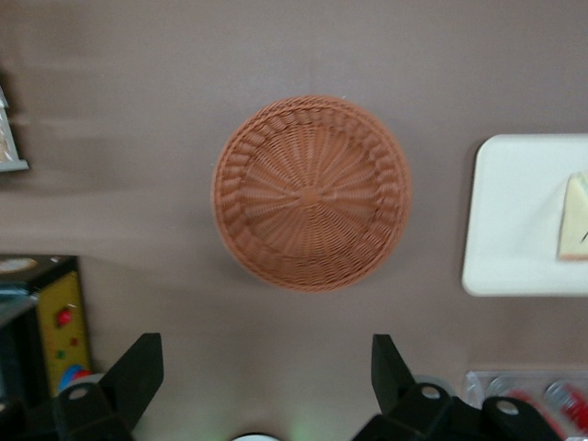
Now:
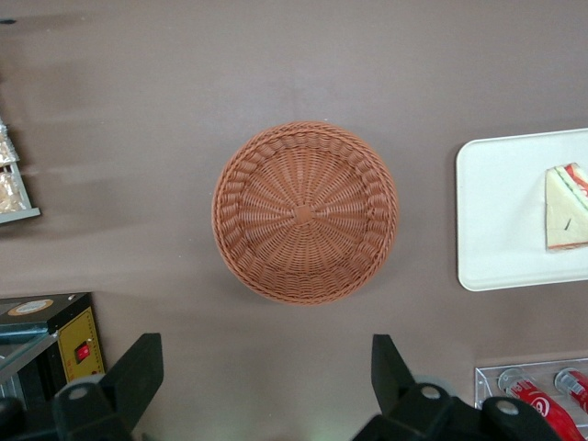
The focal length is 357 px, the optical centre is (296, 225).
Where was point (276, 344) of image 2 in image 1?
[266, 328]
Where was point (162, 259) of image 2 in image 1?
[155, 229]
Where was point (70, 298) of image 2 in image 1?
[53, 259]
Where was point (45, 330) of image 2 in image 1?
[25, 292]
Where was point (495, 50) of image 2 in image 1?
[535, 40]
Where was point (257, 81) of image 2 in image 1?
[274, 47]
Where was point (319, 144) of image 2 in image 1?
[334, 123]
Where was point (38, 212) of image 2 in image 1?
[25, 166]
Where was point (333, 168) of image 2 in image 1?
[347, 150]
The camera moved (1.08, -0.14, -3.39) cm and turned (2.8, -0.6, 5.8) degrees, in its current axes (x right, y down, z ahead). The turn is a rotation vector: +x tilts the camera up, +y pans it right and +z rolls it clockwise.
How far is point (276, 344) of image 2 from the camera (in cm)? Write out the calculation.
In image 1: (266, 328)
Lens distortion: small
With the camera's turn undone = (266, 328) rotated by (-2.8, 0.6, -5.8) degrees = (281, 349)
Disparity in x = 281 - 276 = 5 px, too small to triangulate
Estimated depth ≈ 66.3 cm
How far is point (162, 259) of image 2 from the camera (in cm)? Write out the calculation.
In image 1: (155, 229)
Lens distortion: small
With the camera's turn undone = (155, 229) rotated by (-2.8, 0.6, -5.8) degrees = (161, 260)
Disparity in x = 161 - 162 = -1 px, too small to triangulate
Estimated depth ≈ 63.0 cm
